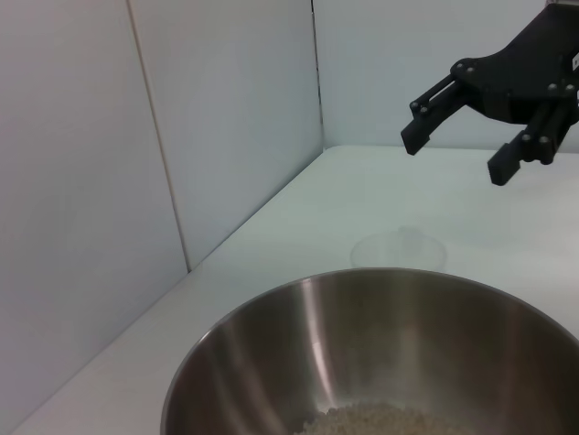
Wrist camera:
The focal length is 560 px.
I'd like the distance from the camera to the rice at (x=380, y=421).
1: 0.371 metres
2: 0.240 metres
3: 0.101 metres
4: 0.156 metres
1: 0.371 metres
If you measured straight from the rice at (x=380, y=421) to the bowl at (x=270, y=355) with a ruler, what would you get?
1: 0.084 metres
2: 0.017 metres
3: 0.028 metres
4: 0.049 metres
1: 0.084 metres
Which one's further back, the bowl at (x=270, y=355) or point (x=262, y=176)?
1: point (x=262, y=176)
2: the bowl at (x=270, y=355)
1: point (x=262, y=176)
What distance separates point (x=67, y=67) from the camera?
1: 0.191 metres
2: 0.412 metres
2: 0.412 metres
